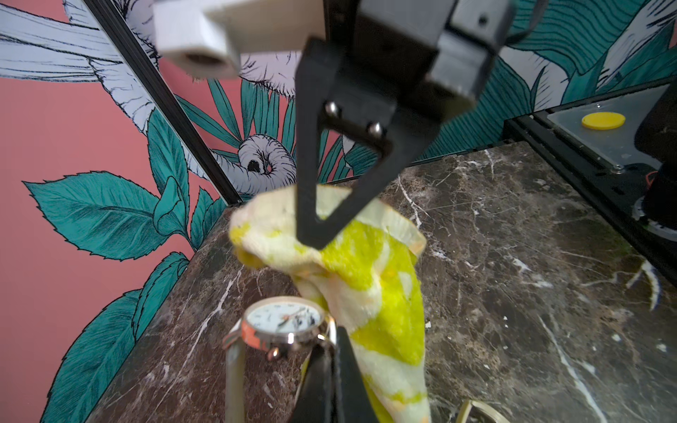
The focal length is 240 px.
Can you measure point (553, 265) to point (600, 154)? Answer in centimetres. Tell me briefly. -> The 3D distance between point (553, 265) and point (600, 154) comes to 22.3 cm.
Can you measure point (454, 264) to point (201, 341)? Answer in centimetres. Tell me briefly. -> The 3D distance between point (454, 264) and point (201, 341) comes to 39.4 cm.
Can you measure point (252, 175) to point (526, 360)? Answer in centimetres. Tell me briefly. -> The 3D distance between point (252, 175) and point (526, 360) comes to 65.5 cm.
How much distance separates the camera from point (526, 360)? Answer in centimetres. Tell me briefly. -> Point (526, 360) appears at a camera distance of 22.6 cm.
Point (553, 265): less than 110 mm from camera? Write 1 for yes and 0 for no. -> 0
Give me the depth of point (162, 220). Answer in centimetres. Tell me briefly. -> Point (162, 220) appears at a camera distance of 53.2 cm.
